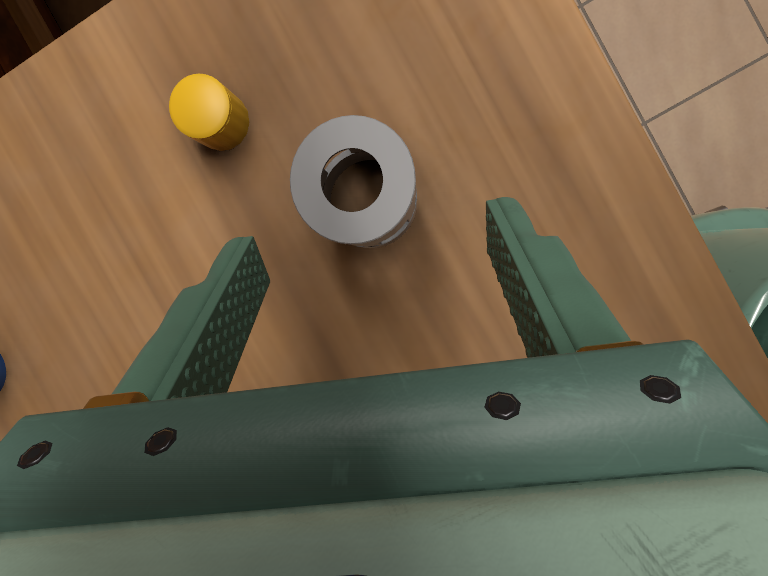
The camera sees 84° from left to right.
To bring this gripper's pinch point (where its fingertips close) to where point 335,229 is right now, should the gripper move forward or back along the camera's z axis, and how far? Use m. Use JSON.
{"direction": "forward", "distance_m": 0.050}

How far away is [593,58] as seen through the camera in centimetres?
25.6

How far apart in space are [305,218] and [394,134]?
0.186 feet

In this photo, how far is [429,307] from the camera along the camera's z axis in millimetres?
275

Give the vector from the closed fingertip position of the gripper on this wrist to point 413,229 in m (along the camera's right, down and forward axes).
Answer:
(0.023, -0.021, 0.121)

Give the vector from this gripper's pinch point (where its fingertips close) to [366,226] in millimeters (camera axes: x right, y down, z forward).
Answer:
(-4, -13, 48)

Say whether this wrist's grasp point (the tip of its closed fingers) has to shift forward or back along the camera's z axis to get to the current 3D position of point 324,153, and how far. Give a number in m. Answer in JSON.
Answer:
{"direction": "forward", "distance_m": 0.048}

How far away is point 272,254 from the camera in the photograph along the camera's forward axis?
28.2cm

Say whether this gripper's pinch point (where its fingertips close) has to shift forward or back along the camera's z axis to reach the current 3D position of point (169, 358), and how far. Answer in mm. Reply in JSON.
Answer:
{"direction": "back", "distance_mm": 52}

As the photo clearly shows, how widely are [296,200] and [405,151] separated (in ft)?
0.18

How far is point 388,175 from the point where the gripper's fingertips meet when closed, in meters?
0.06

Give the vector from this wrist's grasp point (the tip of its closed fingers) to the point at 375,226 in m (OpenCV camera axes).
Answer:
(0.000, -0.013, 0.048)

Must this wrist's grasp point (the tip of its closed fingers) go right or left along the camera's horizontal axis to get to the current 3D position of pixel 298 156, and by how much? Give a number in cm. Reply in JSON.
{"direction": "left", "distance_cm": 3.6}

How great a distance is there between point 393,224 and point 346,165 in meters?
0.09

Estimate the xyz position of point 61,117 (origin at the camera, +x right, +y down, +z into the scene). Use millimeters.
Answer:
(-218, -115, 289)

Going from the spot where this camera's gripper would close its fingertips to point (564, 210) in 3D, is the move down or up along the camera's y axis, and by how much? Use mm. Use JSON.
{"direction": "up", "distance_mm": 32}

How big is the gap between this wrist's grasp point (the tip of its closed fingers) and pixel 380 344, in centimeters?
13.9

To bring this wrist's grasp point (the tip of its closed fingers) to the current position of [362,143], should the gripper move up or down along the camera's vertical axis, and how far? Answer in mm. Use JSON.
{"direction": "up", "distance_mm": 51}

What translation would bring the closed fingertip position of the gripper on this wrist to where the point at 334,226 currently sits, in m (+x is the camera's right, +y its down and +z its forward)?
(-0.019, -0.013, 0.050)

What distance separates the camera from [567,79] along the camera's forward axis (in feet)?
0.85
